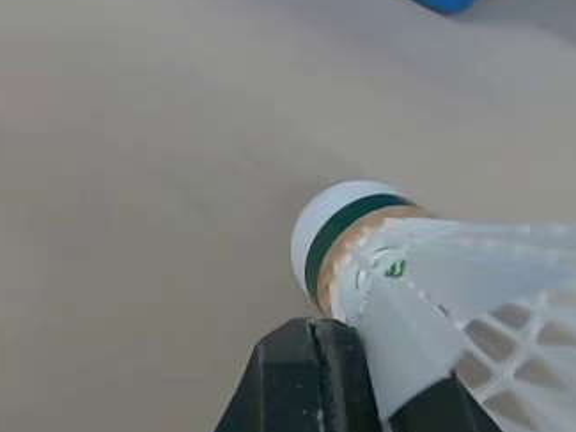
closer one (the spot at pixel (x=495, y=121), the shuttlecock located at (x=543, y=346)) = The shuttlecock located at (x=543, y=346)
